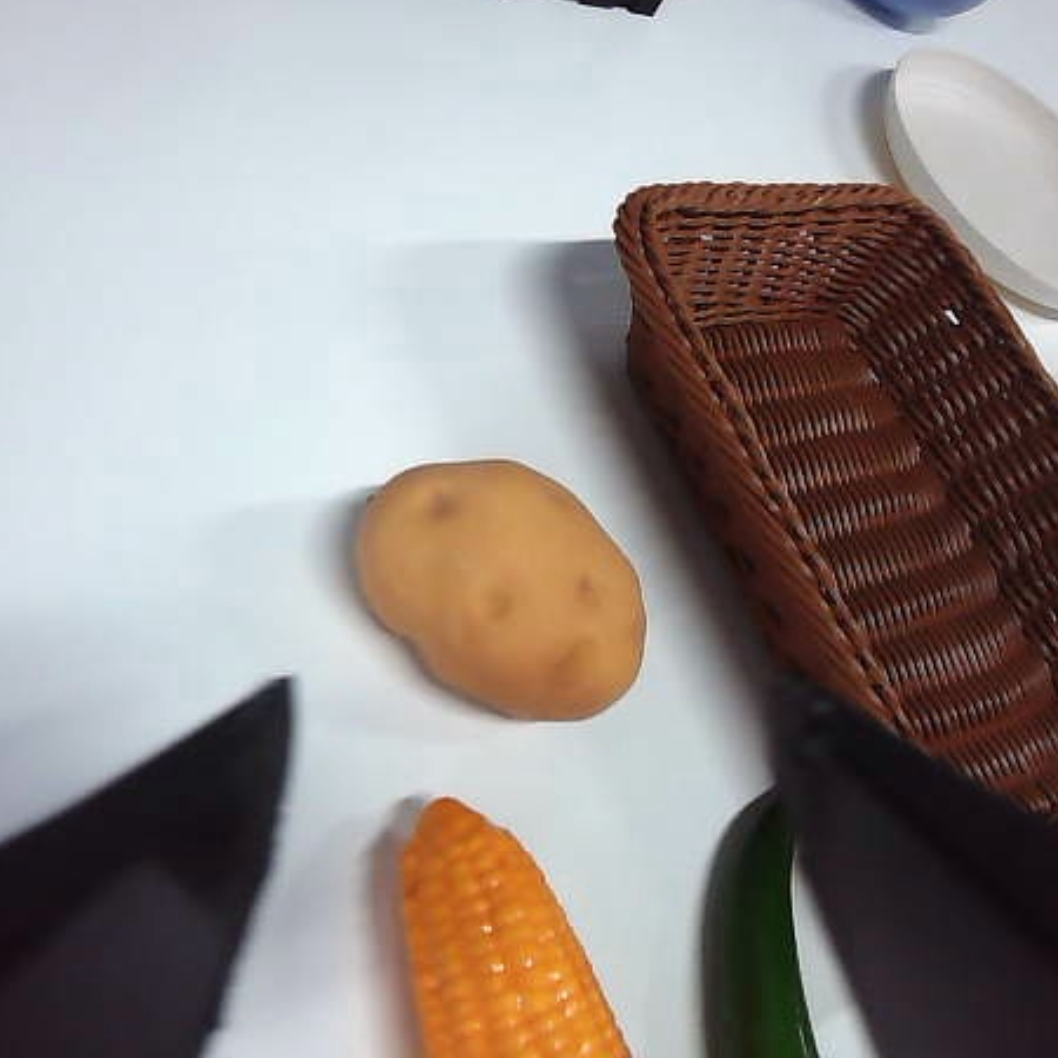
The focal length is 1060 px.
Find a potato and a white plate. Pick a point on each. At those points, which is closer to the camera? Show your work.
Potato: pixel (499, 586), depth ≈ 29.1 cm
White plate: pixel (1012, 177), depth ≈ 69.3 cm
Compare the depths: 29.1 < 69.3
Closer to the camera: potato
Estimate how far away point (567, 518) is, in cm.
31.2
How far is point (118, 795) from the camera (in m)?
0.10
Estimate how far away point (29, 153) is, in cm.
37.1
